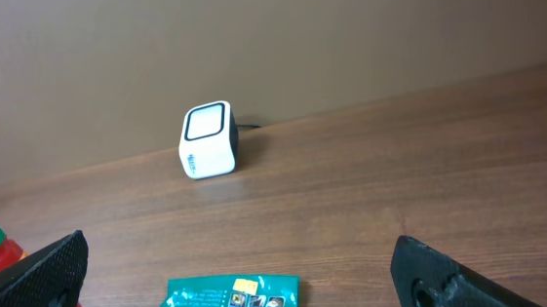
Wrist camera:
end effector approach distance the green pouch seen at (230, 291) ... 12.7 cm.
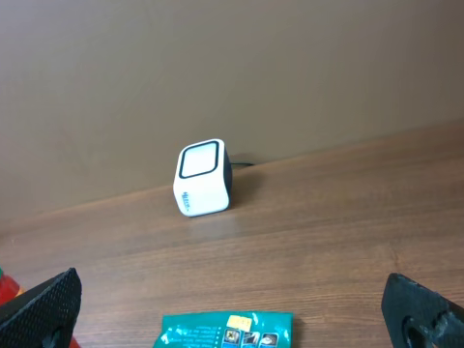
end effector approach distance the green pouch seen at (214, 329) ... 12.9 cm.
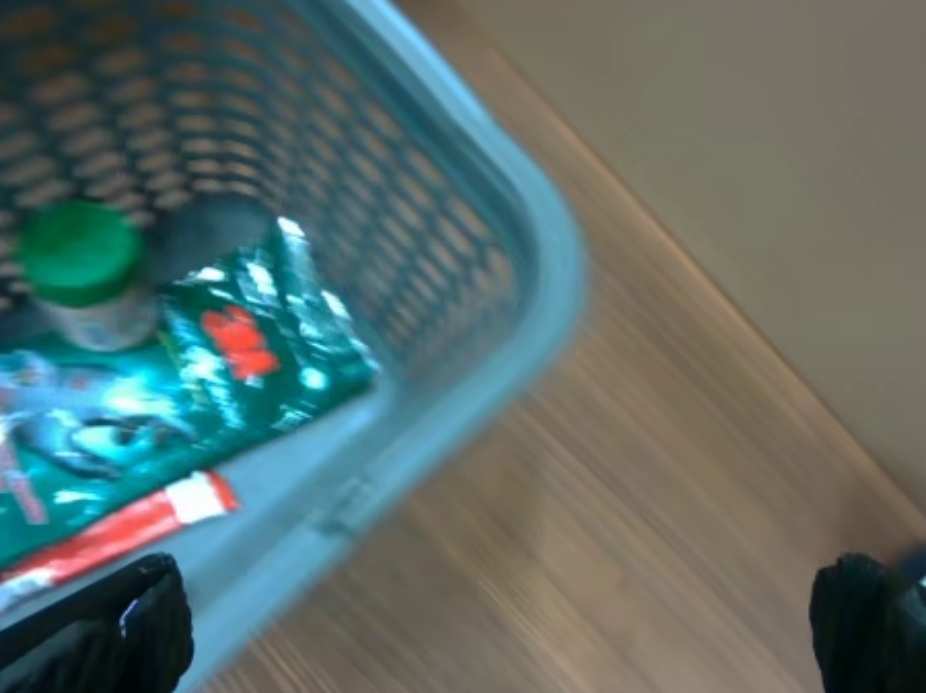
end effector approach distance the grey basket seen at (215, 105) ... 38.0 cm.
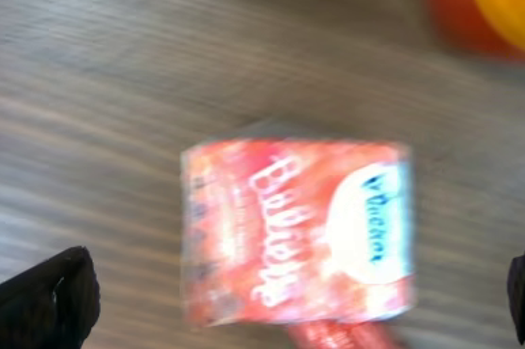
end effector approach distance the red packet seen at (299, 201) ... 4.0 cm.
